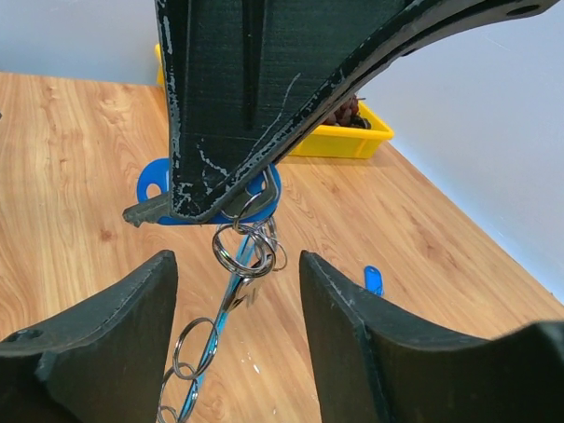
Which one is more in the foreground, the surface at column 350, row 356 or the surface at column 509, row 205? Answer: surface at column 350, row 356
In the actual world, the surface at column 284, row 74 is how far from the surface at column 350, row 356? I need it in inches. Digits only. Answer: 2.7
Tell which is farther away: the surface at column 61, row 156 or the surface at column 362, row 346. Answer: surface at column 61, row 156
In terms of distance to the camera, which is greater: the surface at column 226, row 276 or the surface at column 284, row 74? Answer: surface at column 226, row 276
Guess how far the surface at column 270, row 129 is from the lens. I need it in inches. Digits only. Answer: 4.2
